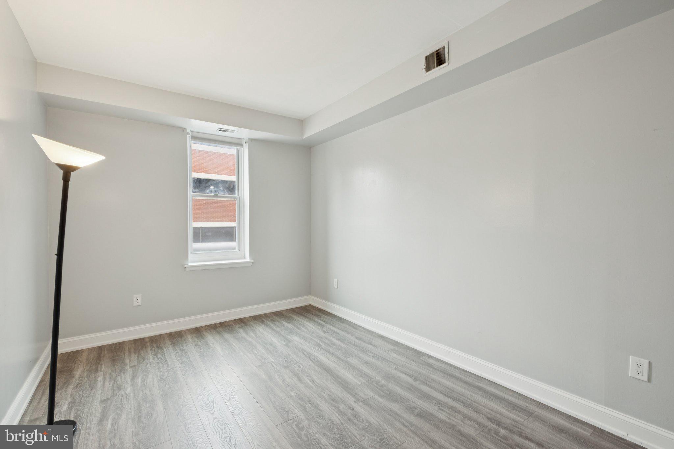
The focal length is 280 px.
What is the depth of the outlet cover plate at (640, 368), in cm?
166.8
